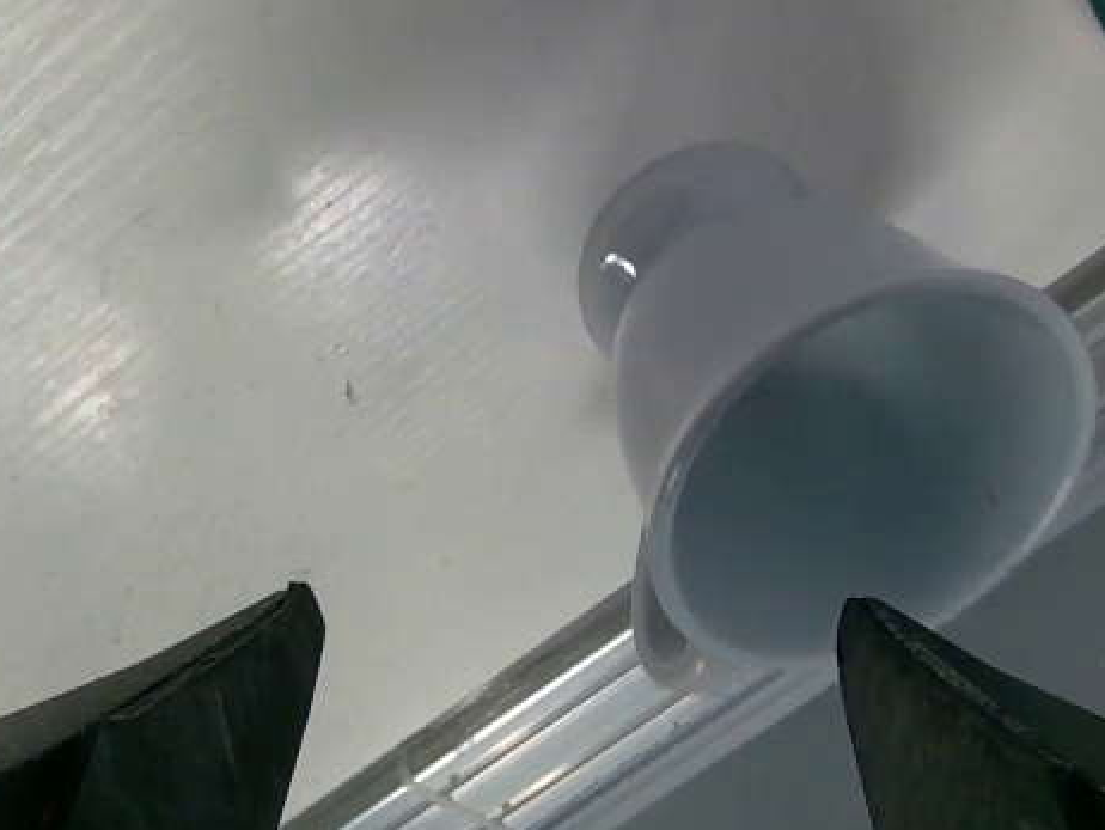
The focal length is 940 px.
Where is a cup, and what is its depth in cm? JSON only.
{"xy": [859, 412], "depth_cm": 20.4}
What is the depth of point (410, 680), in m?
0.298
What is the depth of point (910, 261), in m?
0.145
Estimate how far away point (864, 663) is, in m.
0.136
